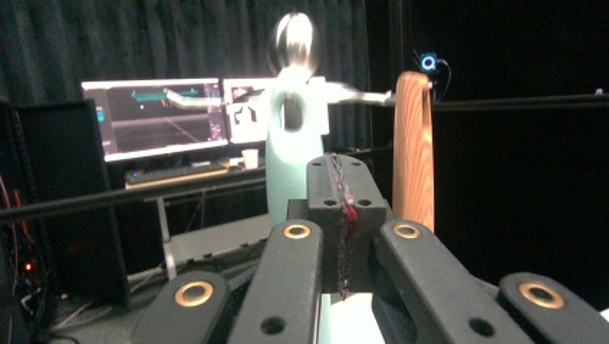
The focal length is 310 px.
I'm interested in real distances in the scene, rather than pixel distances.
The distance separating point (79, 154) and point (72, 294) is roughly 858 mm.
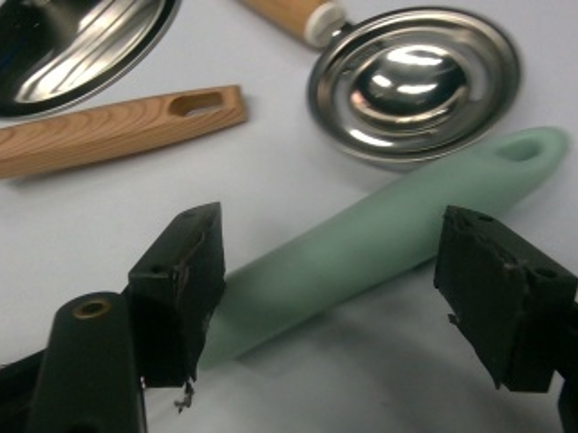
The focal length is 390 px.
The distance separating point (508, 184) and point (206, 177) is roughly 108 mm.
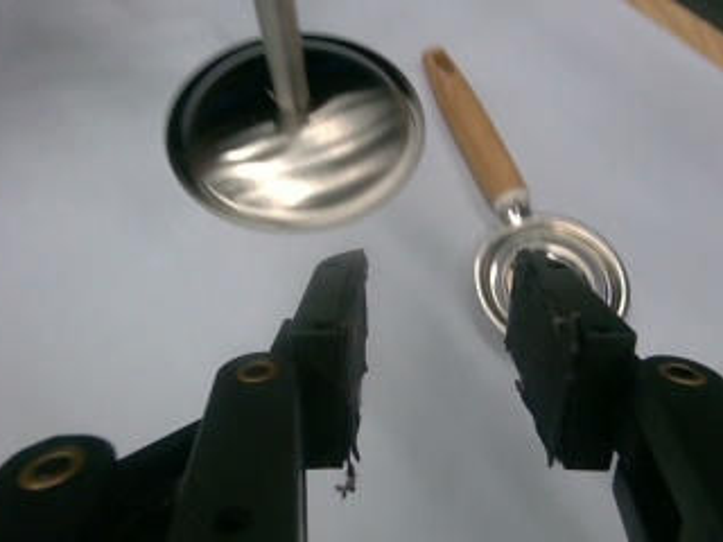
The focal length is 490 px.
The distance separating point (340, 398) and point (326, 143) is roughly 218 mm.
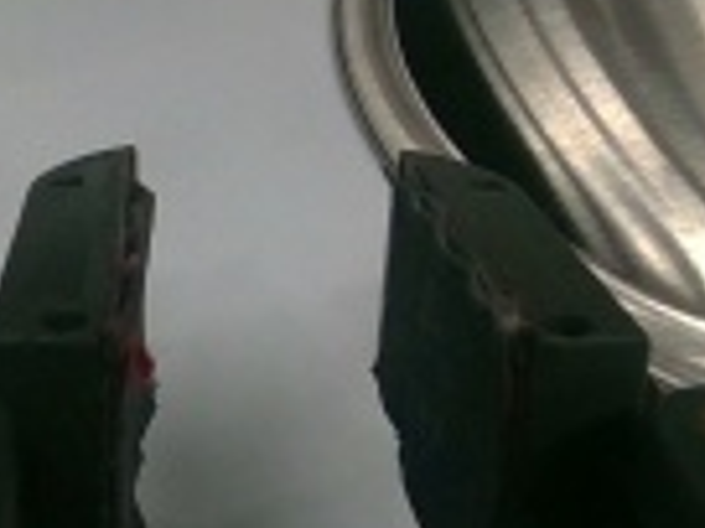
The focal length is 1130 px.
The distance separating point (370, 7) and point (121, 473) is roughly 120 mm.
